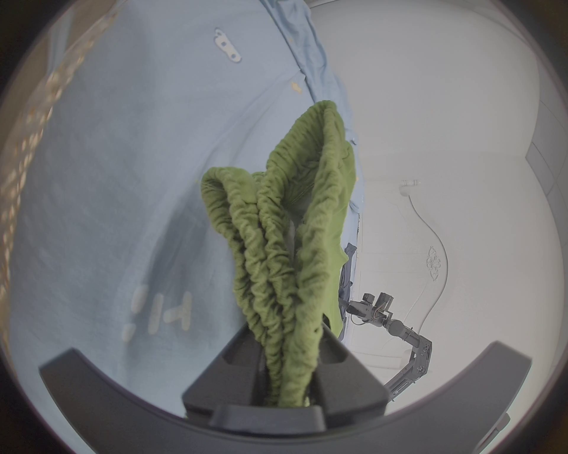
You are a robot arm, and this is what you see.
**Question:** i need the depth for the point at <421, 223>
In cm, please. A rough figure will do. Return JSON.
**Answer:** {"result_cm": 89}

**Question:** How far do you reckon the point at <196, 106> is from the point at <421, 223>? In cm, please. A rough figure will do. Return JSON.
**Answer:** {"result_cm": 134}

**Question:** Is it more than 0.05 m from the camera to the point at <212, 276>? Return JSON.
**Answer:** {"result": true}

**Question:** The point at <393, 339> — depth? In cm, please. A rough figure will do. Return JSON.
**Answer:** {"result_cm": 66}

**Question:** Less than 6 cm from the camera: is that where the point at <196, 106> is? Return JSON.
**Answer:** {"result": false}

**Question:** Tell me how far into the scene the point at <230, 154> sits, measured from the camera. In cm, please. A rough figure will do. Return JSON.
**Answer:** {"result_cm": 12}

